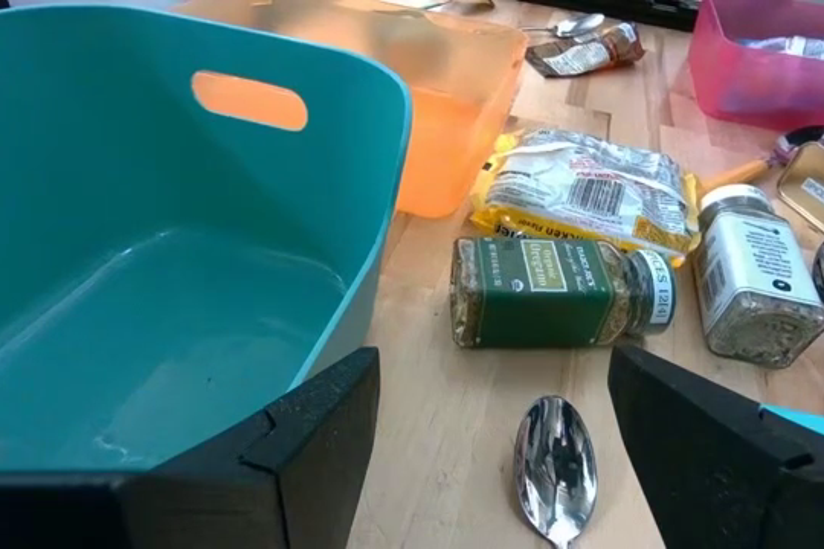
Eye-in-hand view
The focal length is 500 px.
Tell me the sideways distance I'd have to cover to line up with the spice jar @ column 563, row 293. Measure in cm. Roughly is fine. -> It comes to 4 centimetres right.
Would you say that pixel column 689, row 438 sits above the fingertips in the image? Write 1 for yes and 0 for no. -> 0.
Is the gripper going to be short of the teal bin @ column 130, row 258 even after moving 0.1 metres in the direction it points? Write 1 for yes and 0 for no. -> 1
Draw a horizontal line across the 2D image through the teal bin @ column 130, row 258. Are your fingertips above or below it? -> The fingertips appear below the teal bin @ column 130, row 258 in the 2D image.
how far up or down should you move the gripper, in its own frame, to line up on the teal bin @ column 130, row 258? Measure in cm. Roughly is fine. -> Shift 3 centimetres down.
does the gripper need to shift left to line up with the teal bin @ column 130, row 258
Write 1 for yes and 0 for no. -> 1
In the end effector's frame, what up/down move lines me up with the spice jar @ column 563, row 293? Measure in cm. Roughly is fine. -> Move the gripper 3 centimetres down.
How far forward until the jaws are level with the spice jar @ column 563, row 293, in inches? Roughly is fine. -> 5 inches or so.
